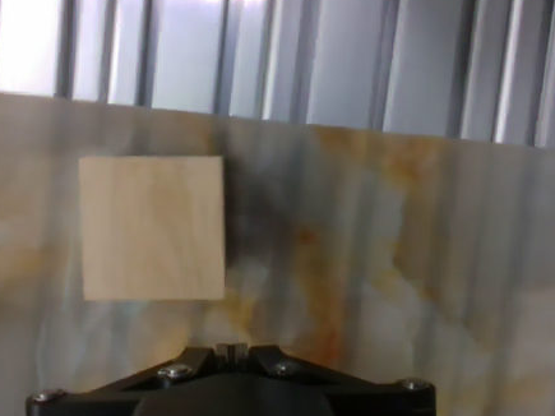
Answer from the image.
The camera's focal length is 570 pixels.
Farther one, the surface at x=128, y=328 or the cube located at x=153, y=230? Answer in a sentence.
Between the surface at x=128, y=328 and the cube located at x=153, y=230, the one lying at greater depth is the surface at x=128, y=328.
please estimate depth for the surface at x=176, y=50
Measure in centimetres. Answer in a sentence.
Along the camera's viewing axis, the surface at x=176, y=50 is 28.7cm out.
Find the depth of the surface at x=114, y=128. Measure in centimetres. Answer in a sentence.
The camera is separated from the surface at x=114, y=128 by 28.7cm.
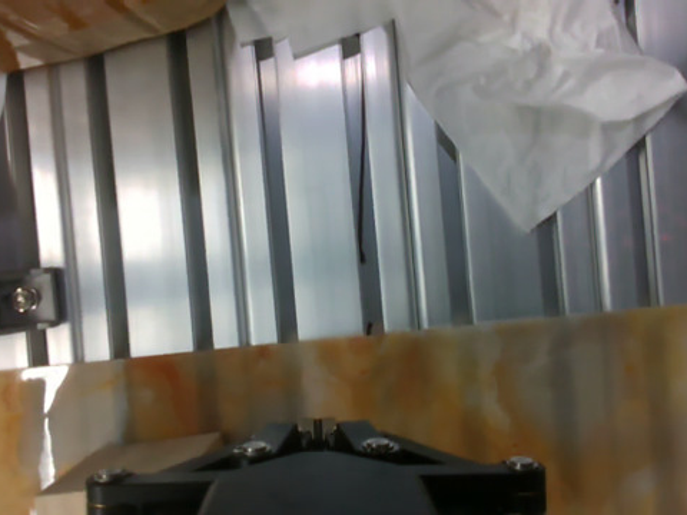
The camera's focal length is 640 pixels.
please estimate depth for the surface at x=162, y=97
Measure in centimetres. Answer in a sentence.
Along the camera's viewing axis, the surface at x=162, y=97 is 29.9cm out.
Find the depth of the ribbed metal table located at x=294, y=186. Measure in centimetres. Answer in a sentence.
The camera is separated from the ribbed metal table located at x=294, y=186 by 29.5cm.
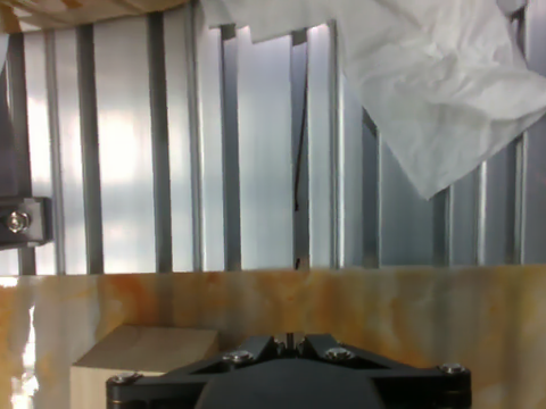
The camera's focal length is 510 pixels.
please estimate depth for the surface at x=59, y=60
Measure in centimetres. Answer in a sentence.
Along the camera's viewing axis, the surface at x=59, y=60 is 29.7cm out.
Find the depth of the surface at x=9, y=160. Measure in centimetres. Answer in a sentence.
The camera is separated from the surface at x=9, y=160 by 30.4cm.
